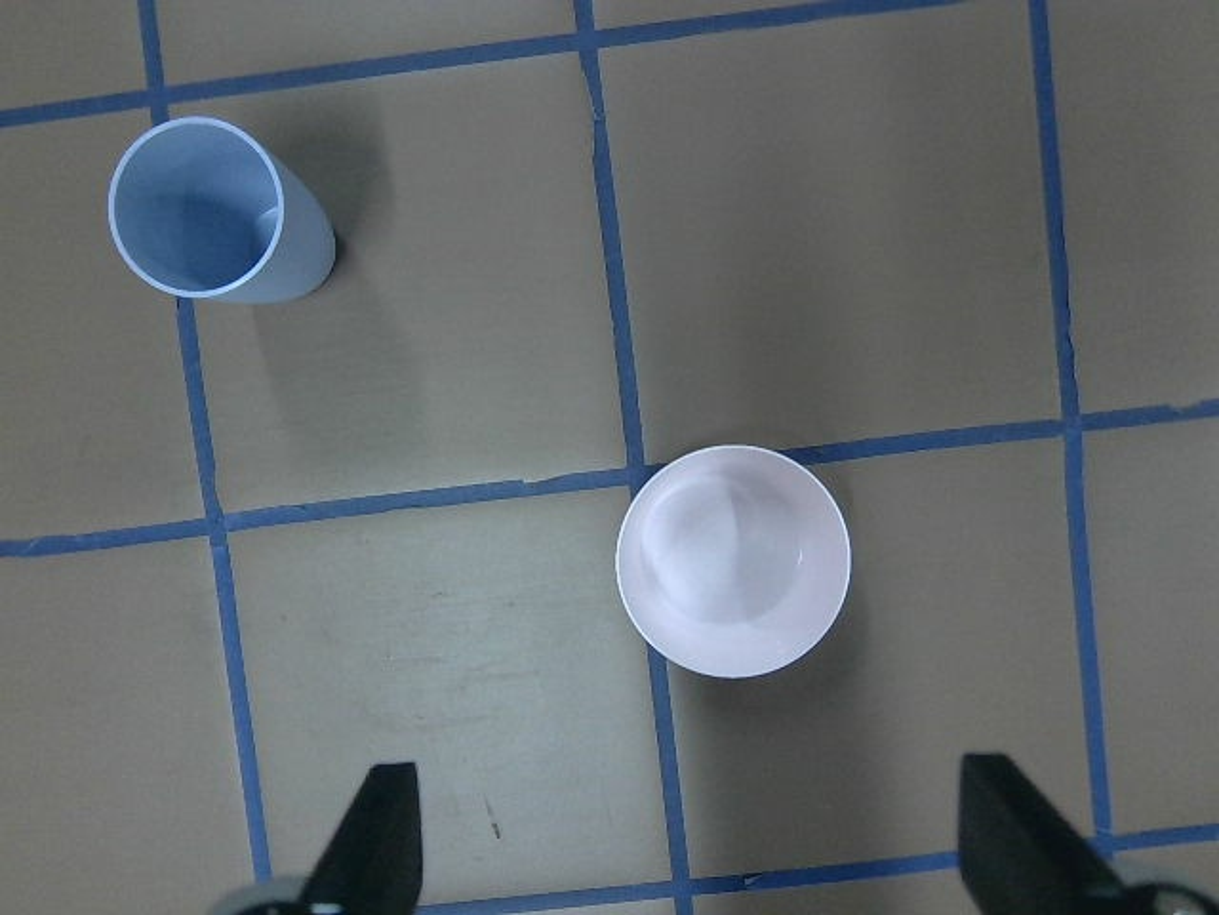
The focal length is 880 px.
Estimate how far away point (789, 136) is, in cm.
47.9
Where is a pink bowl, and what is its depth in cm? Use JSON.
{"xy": [734, 559], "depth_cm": 49.2}
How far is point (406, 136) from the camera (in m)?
0.484
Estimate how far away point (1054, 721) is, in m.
0.495
